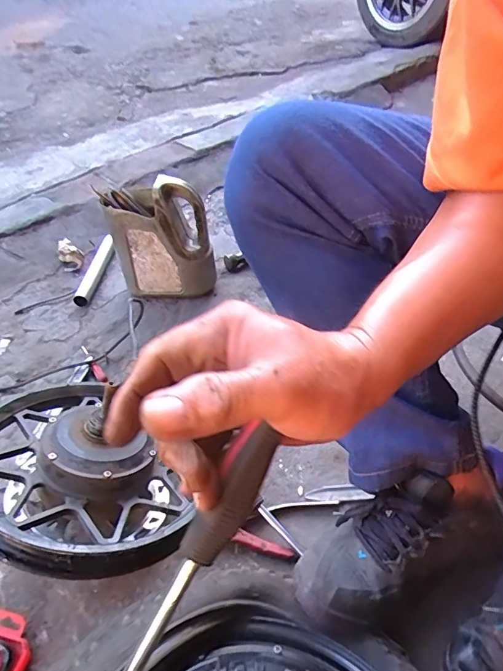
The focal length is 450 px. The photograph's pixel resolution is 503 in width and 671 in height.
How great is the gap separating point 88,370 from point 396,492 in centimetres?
47.6

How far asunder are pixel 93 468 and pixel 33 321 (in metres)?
0.43

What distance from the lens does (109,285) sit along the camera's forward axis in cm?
84.5

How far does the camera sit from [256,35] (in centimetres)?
238.9

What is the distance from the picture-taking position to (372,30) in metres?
2.09

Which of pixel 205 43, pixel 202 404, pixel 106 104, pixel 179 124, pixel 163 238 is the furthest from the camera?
pixel 205 43

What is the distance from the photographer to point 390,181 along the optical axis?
338 mm

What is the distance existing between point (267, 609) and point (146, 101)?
5.318 ft

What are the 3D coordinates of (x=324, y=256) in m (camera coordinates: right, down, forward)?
(0.059, -0.063, 0.358)

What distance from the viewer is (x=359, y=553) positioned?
1.436ft

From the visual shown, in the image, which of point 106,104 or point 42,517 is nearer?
point 42,517

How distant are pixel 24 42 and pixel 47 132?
112.8 centimetres

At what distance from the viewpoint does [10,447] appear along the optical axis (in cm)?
61.4

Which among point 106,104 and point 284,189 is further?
point 106,104

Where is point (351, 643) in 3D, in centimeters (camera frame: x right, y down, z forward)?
(9.0, 27.9, 40.6)

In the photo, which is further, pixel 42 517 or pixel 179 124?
pixel 179 124

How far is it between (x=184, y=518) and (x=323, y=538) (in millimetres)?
149

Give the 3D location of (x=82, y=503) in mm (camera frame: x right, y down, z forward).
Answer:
(-164, 164, 436)

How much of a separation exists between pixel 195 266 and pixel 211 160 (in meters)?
0.52

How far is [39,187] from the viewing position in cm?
101.8

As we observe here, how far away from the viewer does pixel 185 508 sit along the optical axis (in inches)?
18.44

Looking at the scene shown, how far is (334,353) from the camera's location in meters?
0.21

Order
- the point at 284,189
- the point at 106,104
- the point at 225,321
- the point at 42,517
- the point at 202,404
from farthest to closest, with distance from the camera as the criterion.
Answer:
the point at 106,104 > the point at 42,517 > the point at 284,189 > the point at 225,321 > the point at 202,404
